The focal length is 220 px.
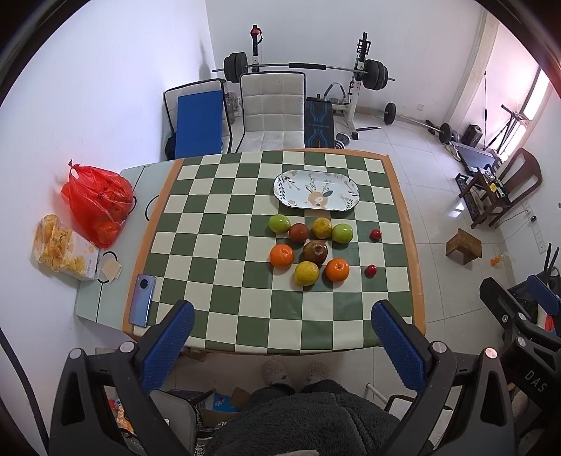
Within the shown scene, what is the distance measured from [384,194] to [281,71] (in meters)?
0.966

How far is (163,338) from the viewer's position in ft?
0.262

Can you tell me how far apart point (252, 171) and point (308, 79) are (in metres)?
1.875

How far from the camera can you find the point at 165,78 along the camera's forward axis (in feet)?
3.140

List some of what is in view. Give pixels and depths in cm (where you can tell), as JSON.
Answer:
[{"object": "empty oval floral plate", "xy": [316, 190], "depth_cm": 67.8}, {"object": "phone", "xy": [142, 300], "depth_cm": 51.0}, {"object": "checkered table", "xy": [228, 316], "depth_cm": 51.0}, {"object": "red plastic bag", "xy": [96, 203]}, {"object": "wooden stool", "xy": [463, 246], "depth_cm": 116.9}, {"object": "brown fruit", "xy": [299, 232], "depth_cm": 56.0}]

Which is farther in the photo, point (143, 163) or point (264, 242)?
point (143, 163)

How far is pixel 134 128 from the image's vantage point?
82.9 centimetres

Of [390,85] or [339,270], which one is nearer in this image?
[339,270]

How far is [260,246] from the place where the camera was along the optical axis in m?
0.598

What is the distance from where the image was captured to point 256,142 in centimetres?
126.0

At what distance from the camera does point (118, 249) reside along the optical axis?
598 mm

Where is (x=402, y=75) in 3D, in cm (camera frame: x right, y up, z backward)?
(137.3, 185.0, -163.1)

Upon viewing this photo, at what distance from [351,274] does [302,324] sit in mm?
187

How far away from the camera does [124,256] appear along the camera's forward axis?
1.915 feet

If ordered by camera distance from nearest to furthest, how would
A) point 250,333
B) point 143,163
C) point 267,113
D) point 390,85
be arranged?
1. point 250,333
2. point 143,163
3. point 267,113
4. point 390,85

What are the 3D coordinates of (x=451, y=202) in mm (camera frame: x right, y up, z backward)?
(1645, 344, -1584)

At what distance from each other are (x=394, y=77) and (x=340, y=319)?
2610 millimetres

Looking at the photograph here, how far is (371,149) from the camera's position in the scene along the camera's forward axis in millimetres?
1864
